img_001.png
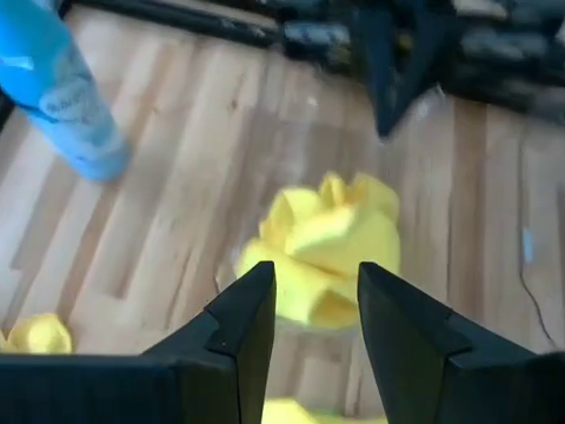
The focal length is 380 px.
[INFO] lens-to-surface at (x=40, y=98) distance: 268 mm
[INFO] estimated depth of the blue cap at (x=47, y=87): 263 mm
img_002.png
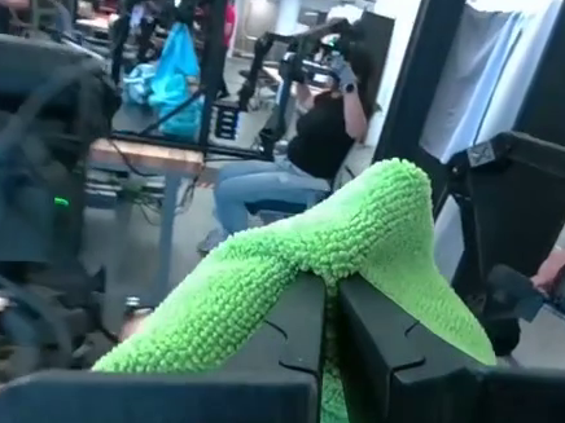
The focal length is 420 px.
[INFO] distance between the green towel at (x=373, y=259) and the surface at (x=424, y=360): 44 mm
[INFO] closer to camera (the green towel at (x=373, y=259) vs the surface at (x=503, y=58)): the green towel at (x=373, y=259)
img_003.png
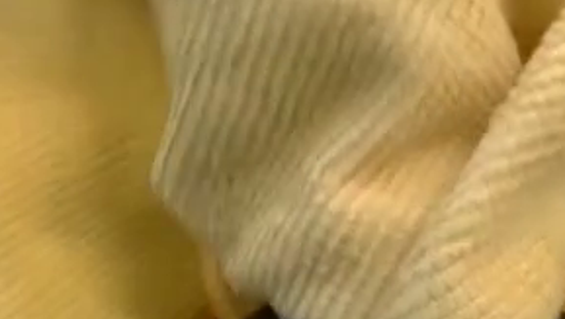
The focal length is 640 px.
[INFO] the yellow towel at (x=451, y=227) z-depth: 70 mm
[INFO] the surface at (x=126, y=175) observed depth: 126 mm
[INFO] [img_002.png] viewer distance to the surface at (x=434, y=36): 2732 mm
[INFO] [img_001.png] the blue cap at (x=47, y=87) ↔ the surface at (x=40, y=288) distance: 193 mm
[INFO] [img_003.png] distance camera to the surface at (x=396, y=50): 80 mm
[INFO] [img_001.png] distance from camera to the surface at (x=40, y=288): 356 mm
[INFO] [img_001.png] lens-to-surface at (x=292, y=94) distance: 463 mm
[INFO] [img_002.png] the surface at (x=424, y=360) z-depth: 62 mm
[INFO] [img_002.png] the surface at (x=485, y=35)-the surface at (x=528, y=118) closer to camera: the surface at (x=528, y=118)
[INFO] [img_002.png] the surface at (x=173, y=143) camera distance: 1638 mm
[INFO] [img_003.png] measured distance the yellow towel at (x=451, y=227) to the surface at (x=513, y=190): 9 mm
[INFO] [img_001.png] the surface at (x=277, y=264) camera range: 292 mm
